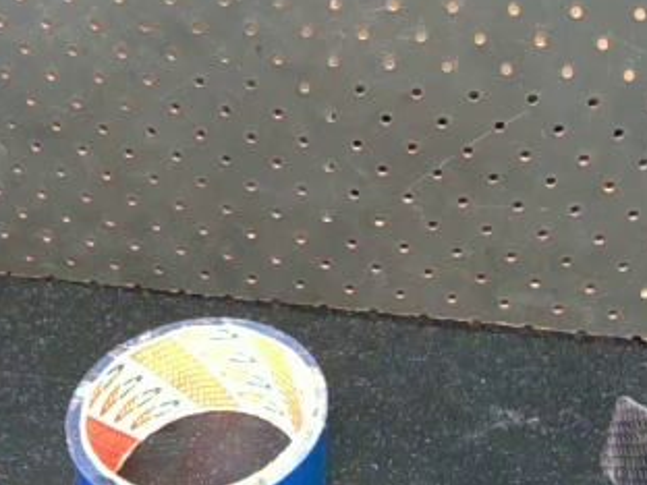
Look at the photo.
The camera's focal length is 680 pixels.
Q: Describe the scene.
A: A roll of tape with a blue outer side and a printed inner core sits on a dark, speckled surface. Behind it stands a grey panel covered in rows of small holes. A grey, textured object pokes in at the right edge.
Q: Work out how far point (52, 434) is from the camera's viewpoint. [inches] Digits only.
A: 11.4
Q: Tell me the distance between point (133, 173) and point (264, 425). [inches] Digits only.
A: 5.6
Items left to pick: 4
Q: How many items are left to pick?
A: There are 4 items left to pick.
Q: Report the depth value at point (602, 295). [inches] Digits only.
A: 13.1
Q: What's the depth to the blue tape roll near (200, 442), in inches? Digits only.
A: 11.3
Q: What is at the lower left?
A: It is a roll of blue tape.
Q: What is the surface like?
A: It is a dark, nearly black surface with light speckles.
